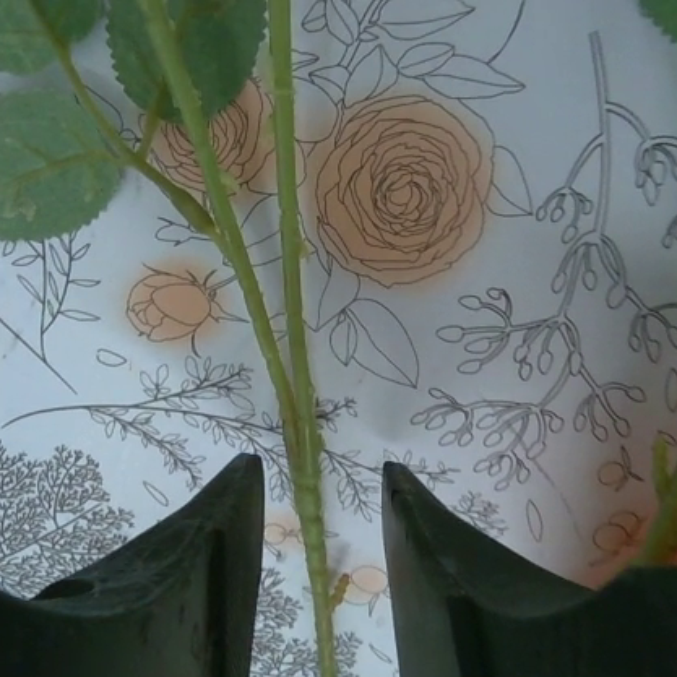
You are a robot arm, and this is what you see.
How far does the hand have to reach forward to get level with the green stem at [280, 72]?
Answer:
roughly 4.6 centimetres
